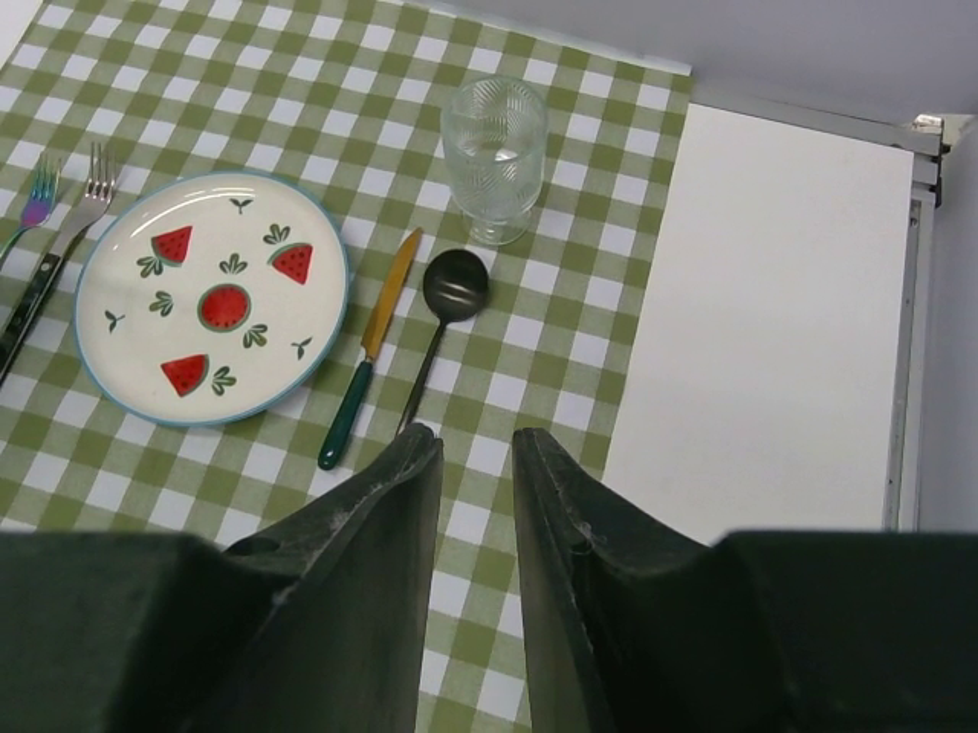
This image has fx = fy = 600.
Q: The plate near 216,286 is where the iridescent fork near 38,206 has to end up. Which way does it move, left or right?
A: Right
Q: Is the plate near 216,286 over 30 cm across?
A: No
Q: where is the plate near 216,286 relative to the silver fork near 89,209 in camera left/right, up/down, forward/back terms?
A: Right 11.8 cm / down 6.7 cm / back 2.9 cm
